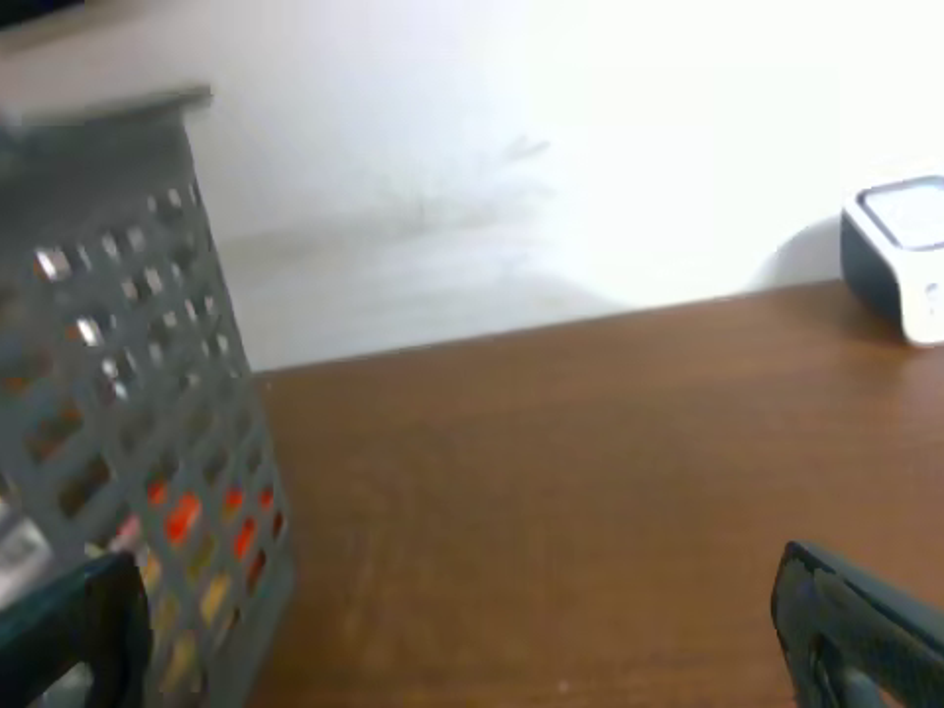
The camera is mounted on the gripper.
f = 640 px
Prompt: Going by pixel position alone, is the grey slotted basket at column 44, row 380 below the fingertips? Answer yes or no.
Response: no

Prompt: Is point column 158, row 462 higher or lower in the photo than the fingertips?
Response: higher

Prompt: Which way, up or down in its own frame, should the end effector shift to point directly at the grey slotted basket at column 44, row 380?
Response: down

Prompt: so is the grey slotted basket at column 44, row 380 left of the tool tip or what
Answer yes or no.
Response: yes

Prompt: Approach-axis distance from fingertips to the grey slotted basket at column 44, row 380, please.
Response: 4.4 inches

